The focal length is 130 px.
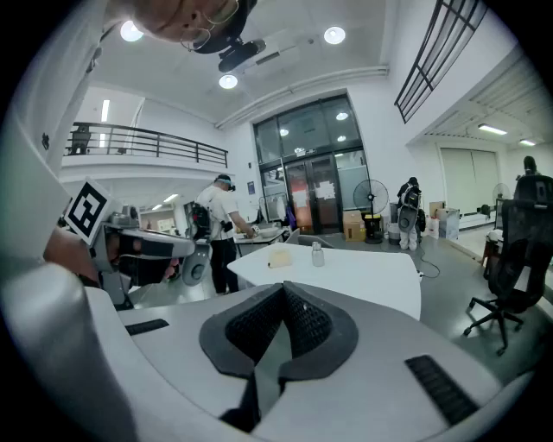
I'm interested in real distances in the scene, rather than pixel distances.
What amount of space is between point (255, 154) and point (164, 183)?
10.489 feet

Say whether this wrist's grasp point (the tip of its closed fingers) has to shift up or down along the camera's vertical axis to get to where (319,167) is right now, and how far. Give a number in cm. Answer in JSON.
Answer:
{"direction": "up", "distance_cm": 166.5}

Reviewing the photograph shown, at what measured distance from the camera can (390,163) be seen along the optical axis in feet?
8.456

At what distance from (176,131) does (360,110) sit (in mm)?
5329

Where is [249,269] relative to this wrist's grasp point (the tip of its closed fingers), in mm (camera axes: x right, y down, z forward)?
(-218, 310, 781)

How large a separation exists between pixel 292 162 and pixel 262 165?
3.867 ft

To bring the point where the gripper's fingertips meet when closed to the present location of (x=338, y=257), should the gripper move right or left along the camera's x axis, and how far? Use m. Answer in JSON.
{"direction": "right", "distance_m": 0.397}

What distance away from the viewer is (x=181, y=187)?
12.752ft

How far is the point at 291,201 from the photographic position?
4459 millimetres

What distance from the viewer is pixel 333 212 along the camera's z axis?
12.717ft

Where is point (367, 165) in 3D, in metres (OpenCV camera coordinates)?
(2.288, -1.422, 2.950)

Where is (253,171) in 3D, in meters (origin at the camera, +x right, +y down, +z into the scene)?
(-0.987, -1.733, 4.538)

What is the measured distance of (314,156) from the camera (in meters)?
3.804

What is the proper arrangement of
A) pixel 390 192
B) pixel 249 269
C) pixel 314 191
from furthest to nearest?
pixel 314 191
pixel 390 192
pixel 249 269

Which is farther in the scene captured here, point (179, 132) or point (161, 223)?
point (161, 223)

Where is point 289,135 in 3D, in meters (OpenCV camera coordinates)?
(0.276, -2.855, 4.000)

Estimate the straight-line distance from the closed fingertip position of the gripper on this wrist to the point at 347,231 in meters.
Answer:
3.362

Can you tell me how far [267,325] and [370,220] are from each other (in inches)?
138.78

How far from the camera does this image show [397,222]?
232.2 cm

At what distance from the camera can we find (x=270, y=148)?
4394 millimetres

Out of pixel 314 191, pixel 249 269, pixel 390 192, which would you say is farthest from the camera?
pixel 314 191

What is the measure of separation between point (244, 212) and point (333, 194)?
10.795ft

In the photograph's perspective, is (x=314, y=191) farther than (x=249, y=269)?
Yes

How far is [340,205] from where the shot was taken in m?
3.729

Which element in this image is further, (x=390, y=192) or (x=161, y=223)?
(x=161, y=223)

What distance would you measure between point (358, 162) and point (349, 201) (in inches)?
46.09

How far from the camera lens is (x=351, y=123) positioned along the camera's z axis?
10.140ft
